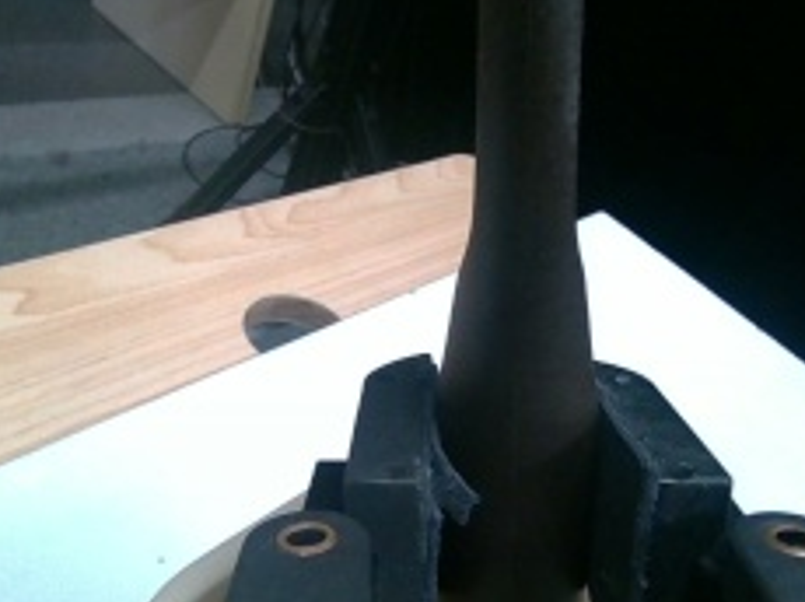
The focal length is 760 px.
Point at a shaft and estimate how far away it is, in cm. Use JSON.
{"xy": [519, 400], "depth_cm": 8.6}
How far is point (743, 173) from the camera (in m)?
1.04
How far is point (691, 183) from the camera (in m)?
1.09
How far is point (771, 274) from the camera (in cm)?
106.4
